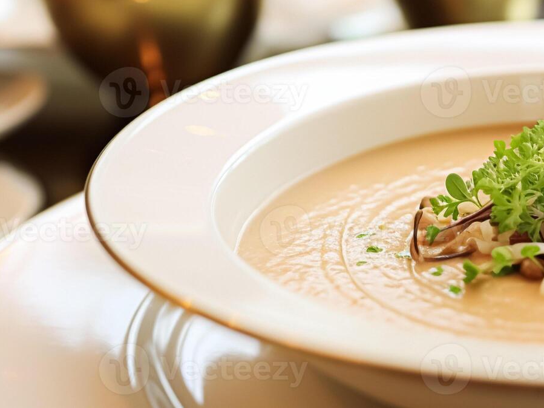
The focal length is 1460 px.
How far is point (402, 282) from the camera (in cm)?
49.6
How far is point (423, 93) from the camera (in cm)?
59.8
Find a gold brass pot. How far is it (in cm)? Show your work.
Position in the image: (158, 25)
Edges: (54, 25), (256, 22)
Size in the image = sqrt((256 - 54)^2 + (25 - 22)^2) = 202 px
Physical size ≈ 9.6 cm
Distance = focal length * physical size / size in the image = 1460 * 9.6 / 202 = 69.4 cm
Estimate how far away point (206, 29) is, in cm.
70.0
